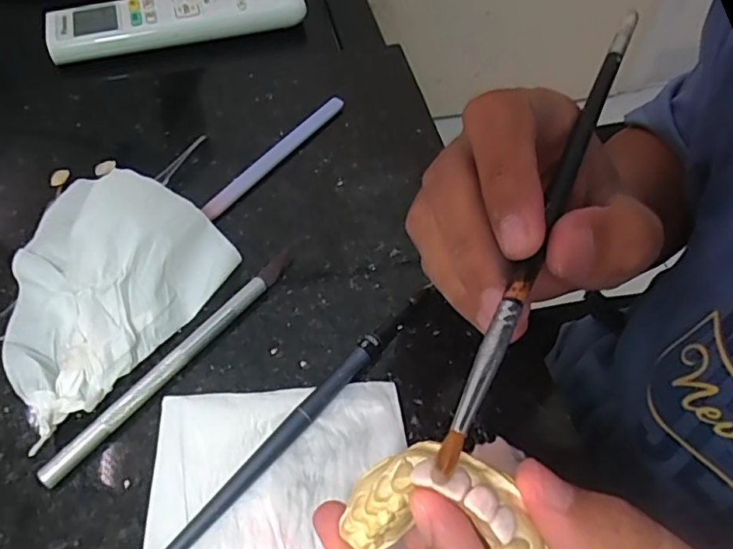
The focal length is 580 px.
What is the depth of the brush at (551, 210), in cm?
17.7
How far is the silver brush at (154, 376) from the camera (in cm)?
24.8
